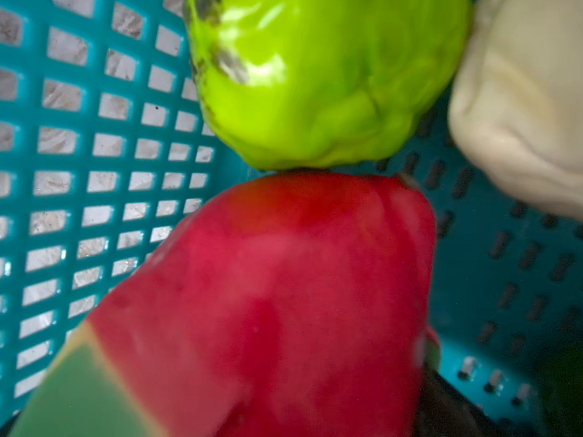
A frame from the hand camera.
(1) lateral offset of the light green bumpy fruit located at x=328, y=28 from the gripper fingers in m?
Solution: Right by 0.016 m
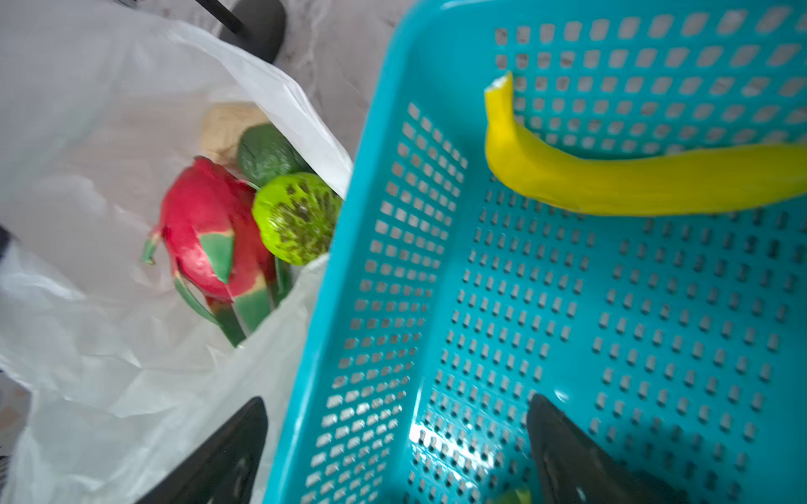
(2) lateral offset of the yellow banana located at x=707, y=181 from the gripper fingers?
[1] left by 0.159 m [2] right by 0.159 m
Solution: [2]
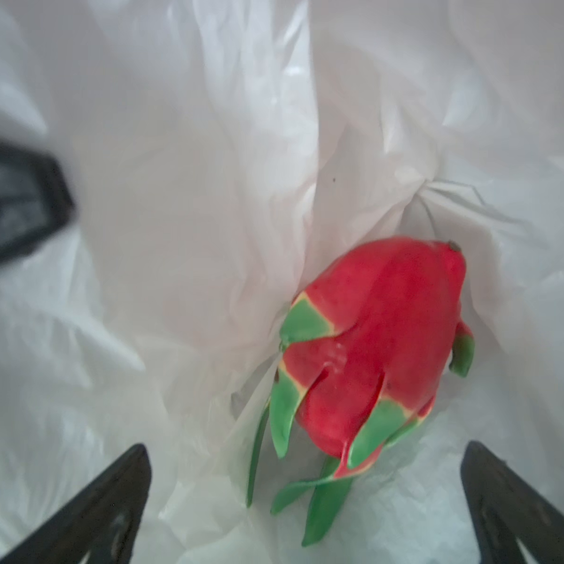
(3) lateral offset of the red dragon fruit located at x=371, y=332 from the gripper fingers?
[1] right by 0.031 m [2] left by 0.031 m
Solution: [1]
